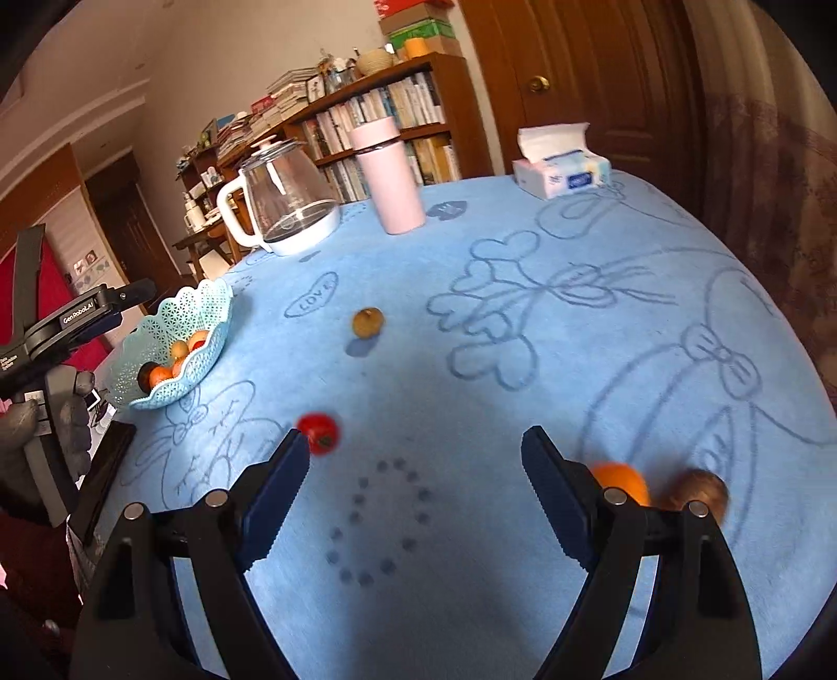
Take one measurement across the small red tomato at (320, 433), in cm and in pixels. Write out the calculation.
Physical size: about 2.8 cm
Edges: (309, 412), (331, 451)
Size in pixels = sqrt((331 - 309)^2 + (451 - 412)^2) = 45 px
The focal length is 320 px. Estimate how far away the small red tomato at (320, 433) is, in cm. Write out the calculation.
Distance = focal length * physical size / size in pixels = 320 * 2.8 / 45 = 19.9 cm
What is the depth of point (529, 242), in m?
0.312
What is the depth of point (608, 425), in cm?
15.2
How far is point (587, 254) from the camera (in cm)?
27.1
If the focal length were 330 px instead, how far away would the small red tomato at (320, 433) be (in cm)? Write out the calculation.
Distance = focal length * physical size / size in pixels = 330 * 2.8 / 45 = 20.5 cm
